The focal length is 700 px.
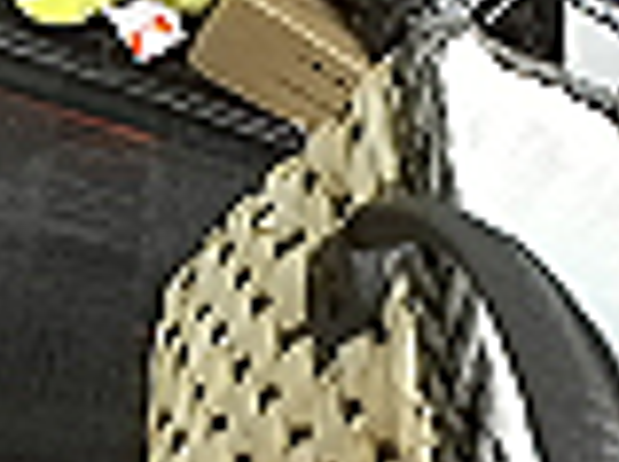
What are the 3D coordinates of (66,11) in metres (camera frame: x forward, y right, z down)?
(0.808, -0.249, -0.227)

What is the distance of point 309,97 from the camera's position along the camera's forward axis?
90.9 centimetres

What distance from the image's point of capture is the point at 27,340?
879mm

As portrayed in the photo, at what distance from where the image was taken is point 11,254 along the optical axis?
0.92m

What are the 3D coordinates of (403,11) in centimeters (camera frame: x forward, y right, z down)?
(83.4, 11.2, -25.3)

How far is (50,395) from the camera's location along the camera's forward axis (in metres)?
0.86

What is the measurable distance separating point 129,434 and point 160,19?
1.640ft

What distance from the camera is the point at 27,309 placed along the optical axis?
2.938 feet

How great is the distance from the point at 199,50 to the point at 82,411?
17.83 inches

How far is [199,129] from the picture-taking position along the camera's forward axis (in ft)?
3.77

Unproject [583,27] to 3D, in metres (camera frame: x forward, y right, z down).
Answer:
(1.309, 0.520, -0.387)

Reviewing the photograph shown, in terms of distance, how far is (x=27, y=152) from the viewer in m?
0.99

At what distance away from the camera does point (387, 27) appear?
0.85m

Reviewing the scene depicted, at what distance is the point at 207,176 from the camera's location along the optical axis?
3.666 ft
